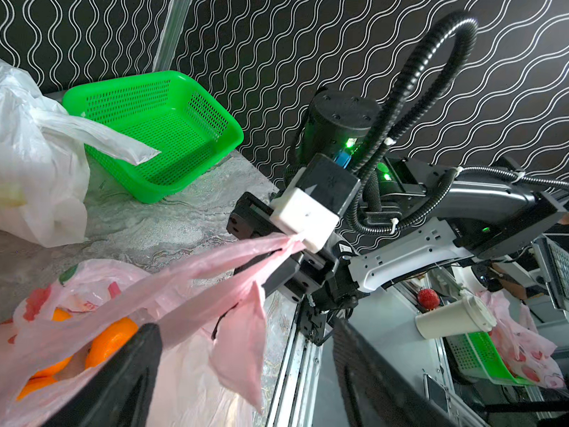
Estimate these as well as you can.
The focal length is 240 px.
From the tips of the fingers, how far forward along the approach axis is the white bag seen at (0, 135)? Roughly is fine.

8 in from the fingertips.

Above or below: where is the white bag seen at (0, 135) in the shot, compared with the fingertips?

In the shot, the white bag seen at (0, 135) is above the fingertips.

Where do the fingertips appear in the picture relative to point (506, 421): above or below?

In the picture, the fingertips are above point (506, 421).

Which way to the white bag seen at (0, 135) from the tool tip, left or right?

Left, no doubt.

